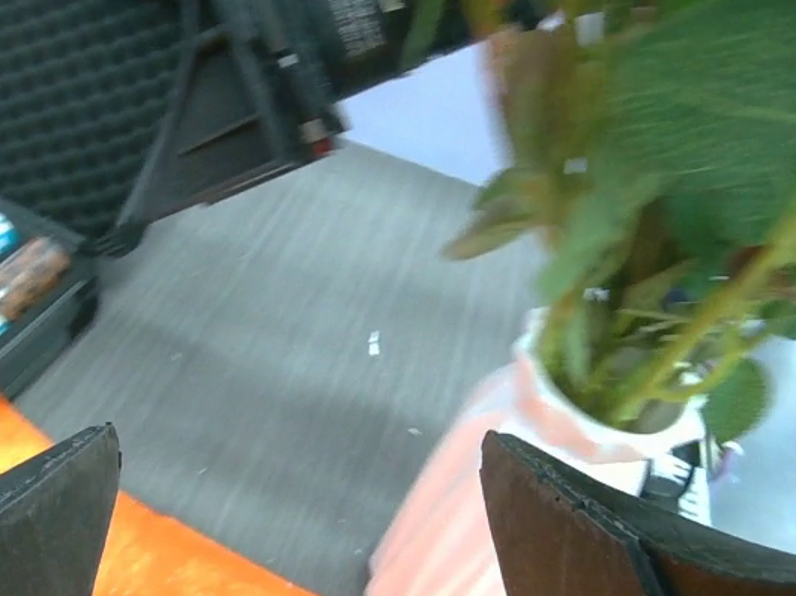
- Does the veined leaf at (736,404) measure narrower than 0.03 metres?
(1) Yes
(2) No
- 1
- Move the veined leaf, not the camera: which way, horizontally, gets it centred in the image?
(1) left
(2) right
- 1
